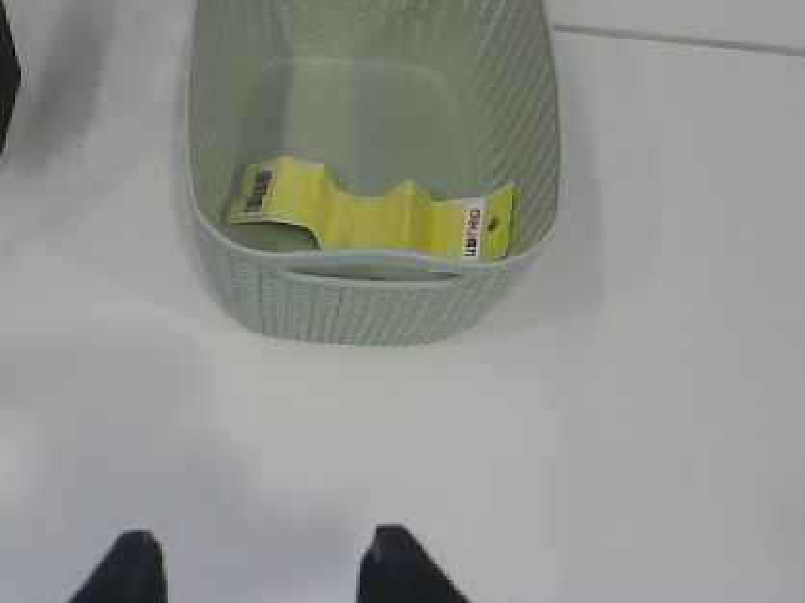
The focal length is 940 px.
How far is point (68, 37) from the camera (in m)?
0.528
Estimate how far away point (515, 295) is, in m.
0.456
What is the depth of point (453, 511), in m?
0.405
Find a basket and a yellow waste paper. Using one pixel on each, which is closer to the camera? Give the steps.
Basket: pixel (388, 56), depth ≈ 51.8 cm
Yellow waste paper: pixel (285, 191), depth ≈ 45.5 cm
Compare the depths: 45.5 < 51.8
Closer: yellow waste paper
